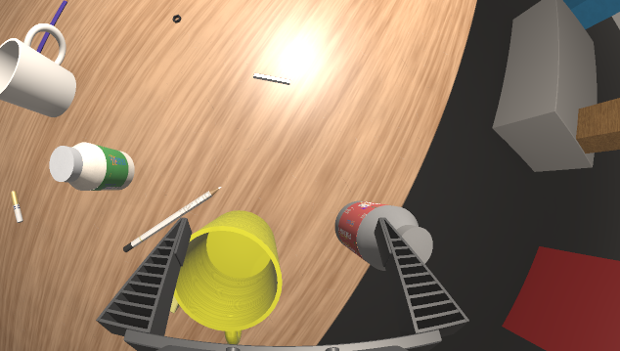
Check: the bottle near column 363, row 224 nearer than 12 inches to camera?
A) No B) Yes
B
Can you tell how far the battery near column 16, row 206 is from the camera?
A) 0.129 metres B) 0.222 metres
B
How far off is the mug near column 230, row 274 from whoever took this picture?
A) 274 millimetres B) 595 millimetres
A
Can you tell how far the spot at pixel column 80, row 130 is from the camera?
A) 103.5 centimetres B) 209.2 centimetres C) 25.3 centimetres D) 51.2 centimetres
C
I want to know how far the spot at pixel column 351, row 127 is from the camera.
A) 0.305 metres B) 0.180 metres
A
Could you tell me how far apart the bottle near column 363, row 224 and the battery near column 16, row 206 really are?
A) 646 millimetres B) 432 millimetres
B
